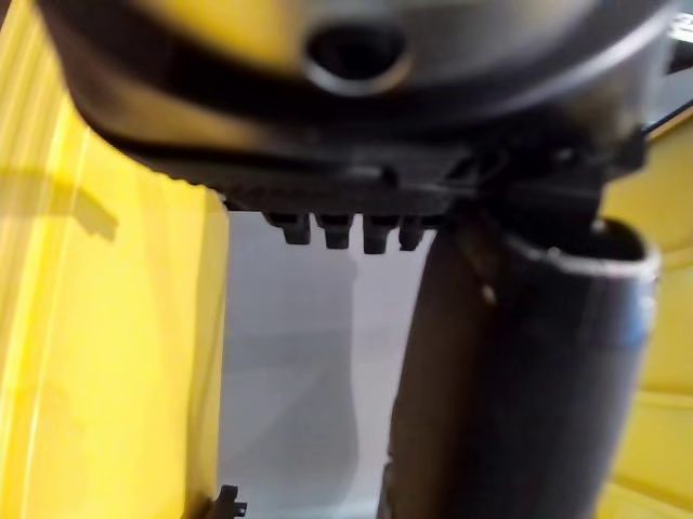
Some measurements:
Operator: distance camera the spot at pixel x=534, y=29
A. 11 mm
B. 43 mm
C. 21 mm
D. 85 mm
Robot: B
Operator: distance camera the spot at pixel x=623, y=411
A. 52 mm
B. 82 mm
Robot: A
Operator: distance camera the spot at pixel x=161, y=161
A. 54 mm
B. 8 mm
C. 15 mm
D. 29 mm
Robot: A
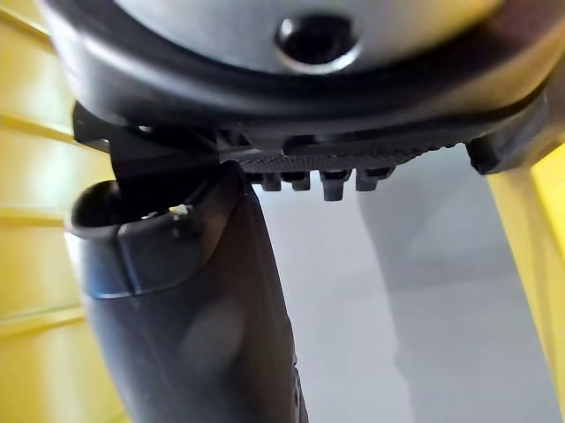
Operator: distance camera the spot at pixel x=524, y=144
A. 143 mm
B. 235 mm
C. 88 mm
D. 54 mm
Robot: C
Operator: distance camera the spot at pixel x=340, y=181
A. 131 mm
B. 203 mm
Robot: A
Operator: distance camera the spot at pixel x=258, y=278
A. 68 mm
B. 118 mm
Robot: A
